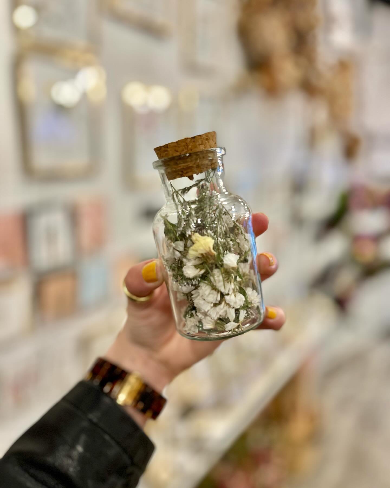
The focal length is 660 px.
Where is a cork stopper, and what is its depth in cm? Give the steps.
Position in the image: (188, 156)
Edge pixels: (163, 163), (216, 146)
Size in the image = sqrt((216 - 163)^2 + (163 - 146)^2) = 56 px
True size: about 3.1 cm
Depth = focal length * true size / size in the image = 660 * 3.1 / 56 = 36.5 cm
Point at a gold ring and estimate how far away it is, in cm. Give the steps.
Position in the image: (134, 296)
Edge pixels: (122, 287), (148, 300)
Size in the image = sqrt((148 - 122)^2 + (300 - 287)^2) = 29 px
True size: about 1.9 cm
Depth = focal length * true size / size in the image = 660 * 1.9 / 29 = 43.2 cm
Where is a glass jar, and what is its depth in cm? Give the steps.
Position in the image: (207, 248)
Edge pixels: (188, 154), (224, 337)
Size in the image = sqrt((224 - 188)^2 + (337 - 154)^2) = 187 px
True size: about 10.6 cm
Depth = focal length * true size / size in the image = 660 * 10.6 / 187 = 37.4 cm
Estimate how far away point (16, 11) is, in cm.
60.4
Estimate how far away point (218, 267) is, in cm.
36.2
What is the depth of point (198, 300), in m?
0.37
